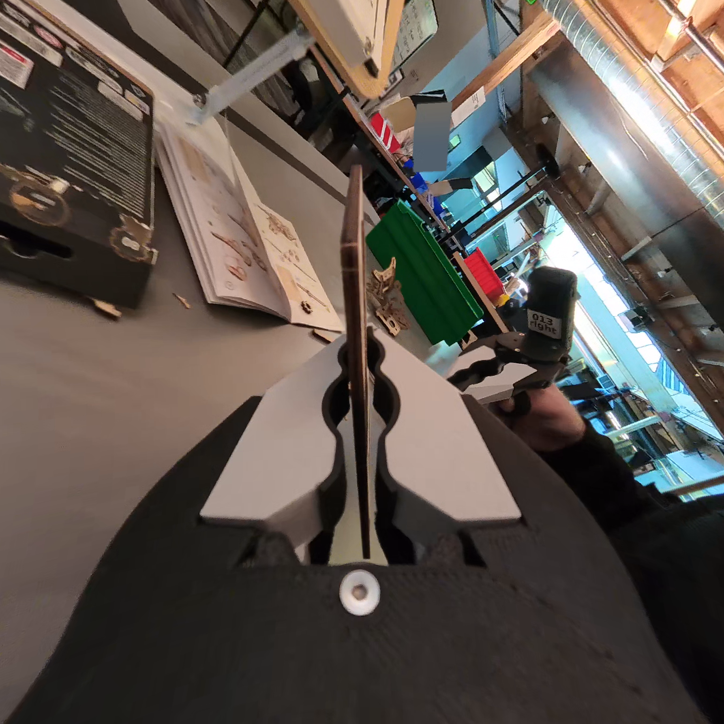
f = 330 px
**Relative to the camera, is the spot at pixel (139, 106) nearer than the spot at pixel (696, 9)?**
yes

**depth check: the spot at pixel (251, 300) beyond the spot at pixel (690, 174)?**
no

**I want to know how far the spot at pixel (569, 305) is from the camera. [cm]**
33.2

